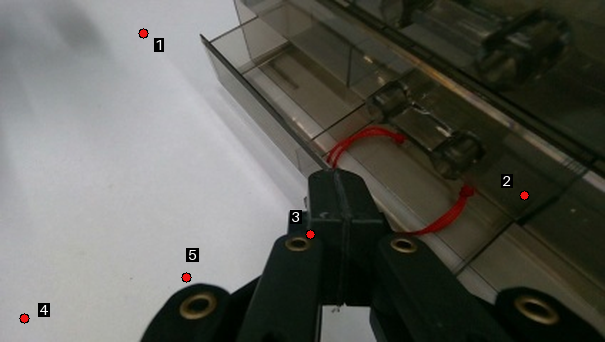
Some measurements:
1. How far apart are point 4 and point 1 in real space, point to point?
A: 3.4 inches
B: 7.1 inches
B: 7.1 inches
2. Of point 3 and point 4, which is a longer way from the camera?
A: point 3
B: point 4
B: point 4
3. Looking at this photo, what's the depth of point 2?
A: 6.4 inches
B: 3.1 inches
B: 3.1 inches
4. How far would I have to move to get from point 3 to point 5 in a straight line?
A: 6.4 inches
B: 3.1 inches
B: 3.1 inches
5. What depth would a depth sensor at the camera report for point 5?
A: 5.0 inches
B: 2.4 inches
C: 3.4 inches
A: 5.0 inches
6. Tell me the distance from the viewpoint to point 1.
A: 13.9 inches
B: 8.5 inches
B: 8.5 inches
